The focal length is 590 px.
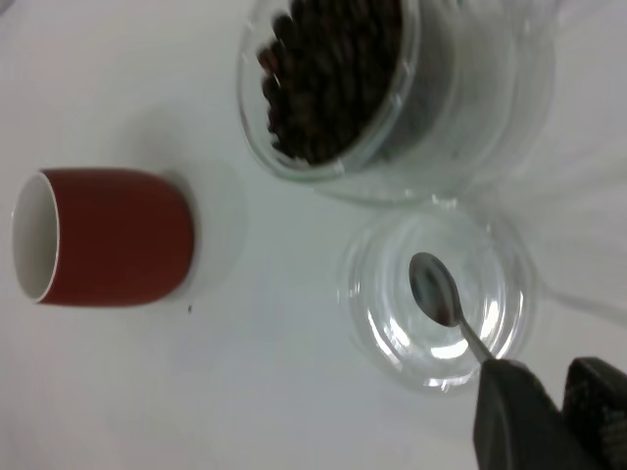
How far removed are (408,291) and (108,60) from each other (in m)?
0.33

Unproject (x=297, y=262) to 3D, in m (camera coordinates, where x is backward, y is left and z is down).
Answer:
(-0.327, 0.006, 0.012)

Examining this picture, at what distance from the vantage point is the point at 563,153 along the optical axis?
0.23 meters

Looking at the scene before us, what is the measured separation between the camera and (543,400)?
105mm

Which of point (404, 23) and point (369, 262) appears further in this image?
point (369, 262)

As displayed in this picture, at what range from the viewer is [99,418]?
1.616ft

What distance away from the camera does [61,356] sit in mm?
543

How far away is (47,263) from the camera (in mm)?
372

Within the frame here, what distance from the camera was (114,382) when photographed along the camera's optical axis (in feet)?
1.56

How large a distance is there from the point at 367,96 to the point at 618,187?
96 mm

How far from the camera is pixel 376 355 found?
0.949 ft

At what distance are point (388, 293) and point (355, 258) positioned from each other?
27mm

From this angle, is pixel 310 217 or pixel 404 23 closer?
pixel 404 23

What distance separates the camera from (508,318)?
243 mm

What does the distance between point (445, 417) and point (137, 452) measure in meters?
0.28

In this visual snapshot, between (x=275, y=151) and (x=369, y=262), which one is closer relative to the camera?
(x=275, y=151)

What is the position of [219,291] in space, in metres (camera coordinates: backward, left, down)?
(-0.375, 0.056, 0.032)
